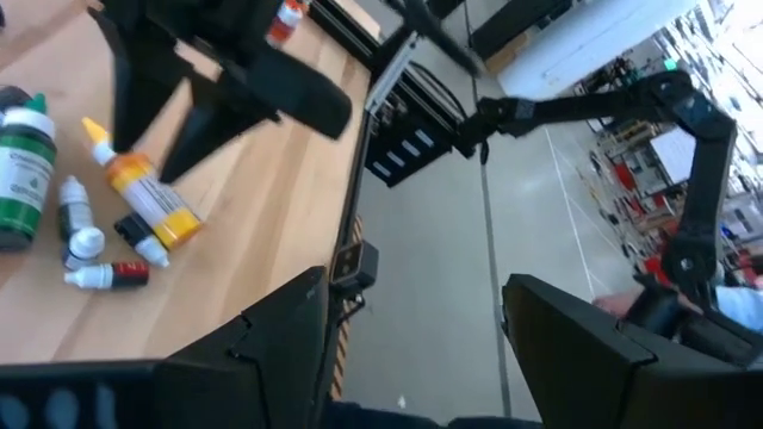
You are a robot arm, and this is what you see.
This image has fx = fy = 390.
If the hand keeps moving straight where it points, how far until the fingertips are level with the green bottle at pixel (28, 131)? A rough figure will do. Answer: Roughly 0.16 m
Work out how much the end effector should move sideways and vertically to point at the green bottle at pixel (28, 131). A rough figure will do. Answer: 0.25 m to the left / 0.02 m up
What's the approach distance from the fingertips to the orange-and-yellow bottle at pixel (155, 201)? A rough figure will do. Answer: Roughly 0.18 m
Which direction and how far sideways to align the fingertips with the orange-and-yellow bottle at pixel (155, 201)? A rough figure will do. Answer: 0.19 m to the left
